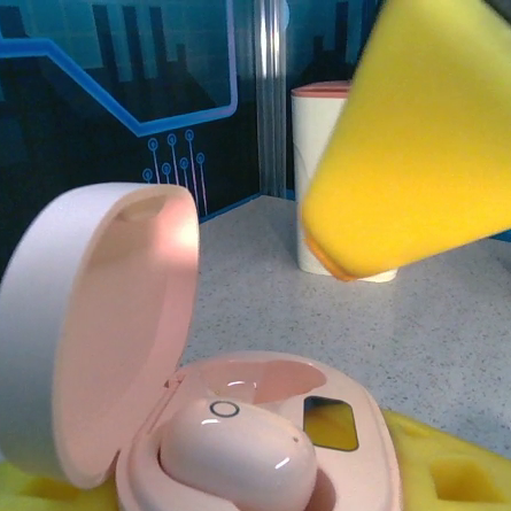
Input: Is the pale pink plastic earbud wider than a width of 2.5 cm? Yes or no?
Output: No.
Input: Identify the direction, left or right, in which the pink charging case near [111, 257] must move to be horizontally centred in the picture.
Output: Right.
Input: If the pink charging case near [111, 257] stays put, which way does the pale pink plastic earbud go to reach it, right or left?
Output: Left.
Input: Keeping the lid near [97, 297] where it is, which way must the pale pink plastic earbud be moved to reach it, right or left?
Output: Left.
Input: Moving the pale pink plastic earbud toward the lid: up or down, as seen in the picture?
Output: Up.
Input: To place the pink charging case near [111, 257] at the pale pink plastic earbud, would a person move it down or up in the picture?
Output: Down.
